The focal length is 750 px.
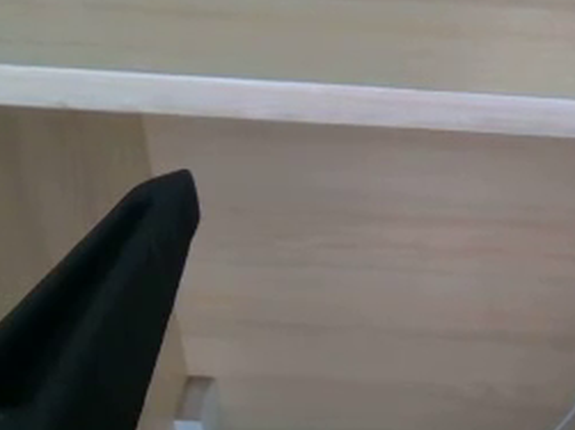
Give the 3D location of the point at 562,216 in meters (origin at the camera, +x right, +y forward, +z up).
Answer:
(0.338, 0.886, -0.002)

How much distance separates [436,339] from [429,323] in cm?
3.3

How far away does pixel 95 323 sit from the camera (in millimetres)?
99

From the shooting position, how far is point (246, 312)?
1.07 metres

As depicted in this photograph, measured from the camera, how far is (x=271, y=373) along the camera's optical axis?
113.9 cm

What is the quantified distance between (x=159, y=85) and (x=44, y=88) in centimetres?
4.8

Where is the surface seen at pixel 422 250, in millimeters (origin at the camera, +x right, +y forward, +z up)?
(174, 953, -47)

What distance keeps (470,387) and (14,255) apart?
2.256 feet

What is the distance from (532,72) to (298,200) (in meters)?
0.61

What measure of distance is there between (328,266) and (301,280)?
0.04 meters

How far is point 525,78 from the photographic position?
0.32 metres

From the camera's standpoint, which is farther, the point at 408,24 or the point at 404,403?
the point at 404,403

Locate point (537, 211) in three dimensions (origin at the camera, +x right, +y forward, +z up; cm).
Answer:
(30.6, 88.8, 0.3)

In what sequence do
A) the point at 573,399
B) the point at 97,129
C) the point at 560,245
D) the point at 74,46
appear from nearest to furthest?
the point at 74,46 → the point at 97,129 → the point at 560,245 → the point at 573,399

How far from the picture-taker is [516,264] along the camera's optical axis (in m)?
0.94

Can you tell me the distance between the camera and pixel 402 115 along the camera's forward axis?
1.043 ft

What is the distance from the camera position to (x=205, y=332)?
43.34 inches

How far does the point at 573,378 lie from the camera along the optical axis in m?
1.04

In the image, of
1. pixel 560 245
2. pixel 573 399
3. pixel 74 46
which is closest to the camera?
pixel 74 46

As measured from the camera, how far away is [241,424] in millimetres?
1225

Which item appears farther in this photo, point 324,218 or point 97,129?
point 324,218

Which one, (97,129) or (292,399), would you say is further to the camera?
(292,399)

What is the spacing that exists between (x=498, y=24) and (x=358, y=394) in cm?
85.3
